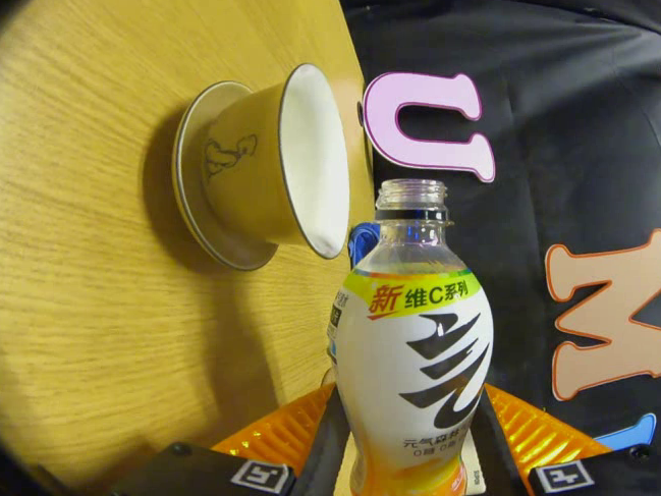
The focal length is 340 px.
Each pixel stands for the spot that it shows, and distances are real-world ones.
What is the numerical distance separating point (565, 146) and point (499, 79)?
262mm

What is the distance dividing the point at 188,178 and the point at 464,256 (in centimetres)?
64.1

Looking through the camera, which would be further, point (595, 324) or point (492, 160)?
point (492, 160)

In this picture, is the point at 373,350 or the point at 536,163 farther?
the point at 536,163

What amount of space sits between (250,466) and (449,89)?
31.28 inches

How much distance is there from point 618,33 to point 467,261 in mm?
949

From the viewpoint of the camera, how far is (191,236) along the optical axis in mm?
117

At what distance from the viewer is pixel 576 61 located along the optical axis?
55.1 centimetres

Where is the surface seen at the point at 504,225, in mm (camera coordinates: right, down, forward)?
(367, -55, 614)

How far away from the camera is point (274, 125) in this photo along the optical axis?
8.2 centimetres

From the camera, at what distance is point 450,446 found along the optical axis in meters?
0.095

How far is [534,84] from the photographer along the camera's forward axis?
0.608 m

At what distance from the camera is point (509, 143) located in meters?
0.630

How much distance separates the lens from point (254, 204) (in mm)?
93

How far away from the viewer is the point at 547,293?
0.549 meters

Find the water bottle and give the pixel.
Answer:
(412, 347)

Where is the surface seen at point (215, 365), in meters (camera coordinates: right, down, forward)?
(-0.048, 0.051, 0.116)

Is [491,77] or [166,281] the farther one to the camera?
[491,77]
